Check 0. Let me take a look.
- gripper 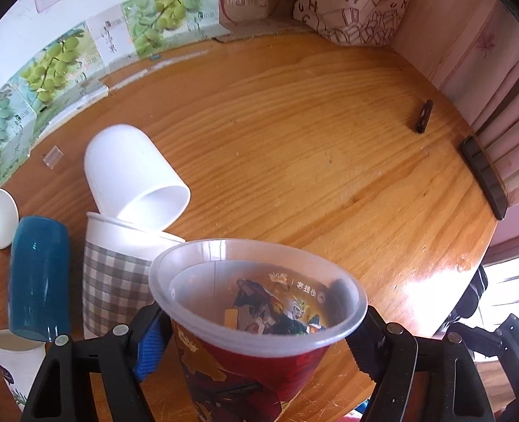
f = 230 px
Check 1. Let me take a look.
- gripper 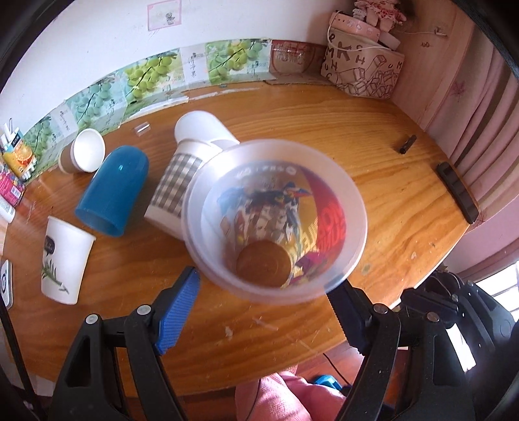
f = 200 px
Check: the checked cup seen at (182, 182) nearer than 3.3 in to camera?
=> No.
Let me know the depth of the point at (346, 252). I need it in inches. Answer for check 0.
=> The depth is 7.1 in.
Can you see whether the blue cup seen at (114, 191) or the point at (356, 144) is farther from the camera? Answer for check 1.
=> the point at (356, 144)
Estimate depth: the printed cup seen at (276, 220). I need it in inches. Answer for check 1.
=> 6.7 in or so.
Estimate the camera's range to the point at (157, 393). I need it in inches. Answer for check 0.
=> Roughly 4.9 in.
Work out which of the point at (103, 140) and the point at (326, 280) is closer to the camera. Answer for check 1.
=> Closer: the point at (326, 280)
